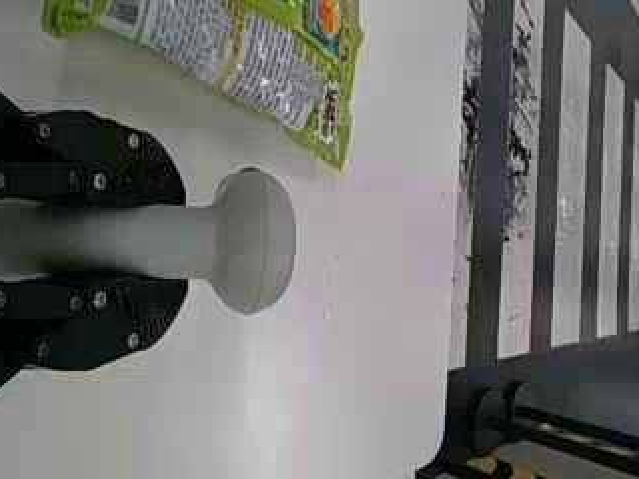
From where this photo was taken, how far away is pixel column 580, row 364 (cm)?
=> 310.5
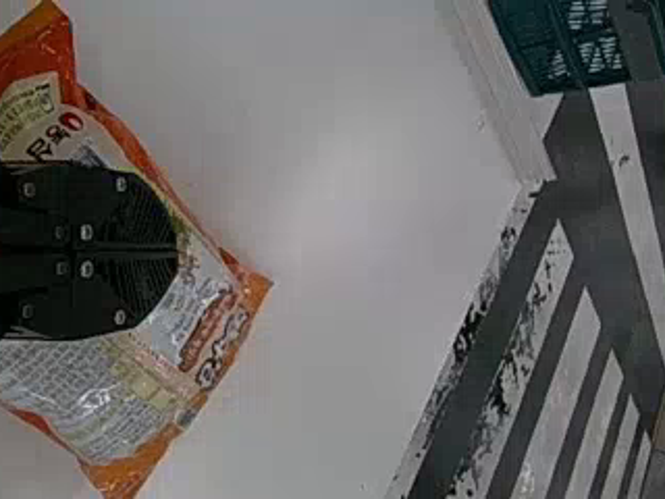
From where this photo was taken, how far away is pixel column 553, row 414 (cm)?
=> 295.2
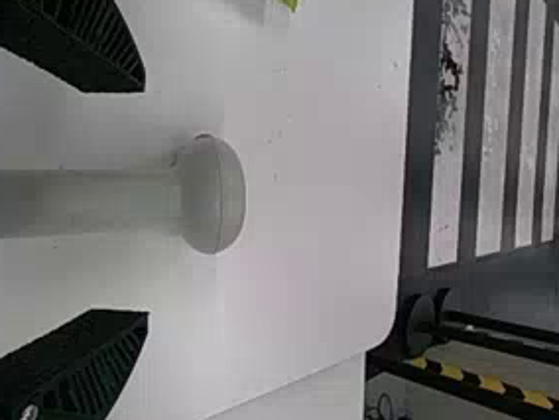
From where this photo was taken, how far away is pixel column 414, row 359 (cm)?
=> 219.9
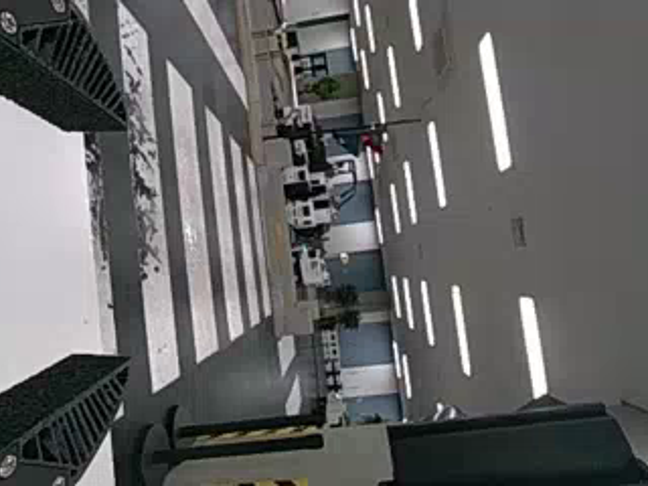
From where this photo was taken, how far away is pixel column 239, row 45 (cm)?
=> 649.4
